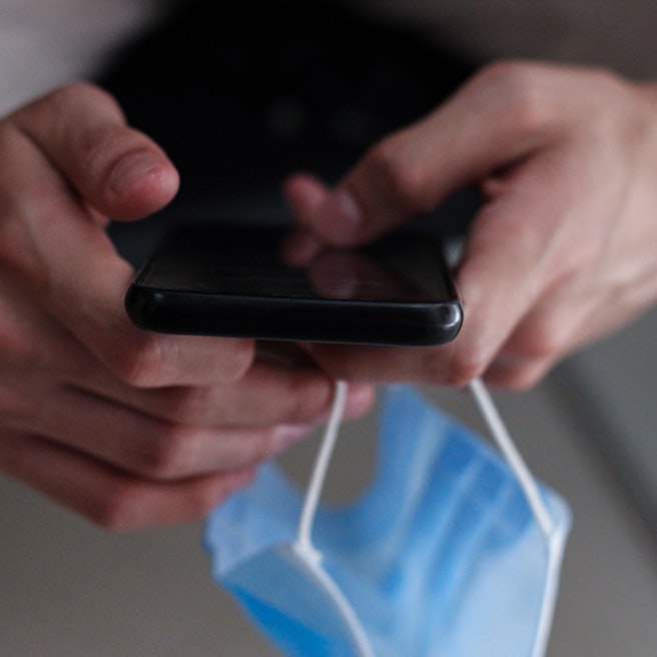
Prompt: What's the camera's distance to the black smartphone at column 294, row 286 (cm)?
Response: 33.4 cm

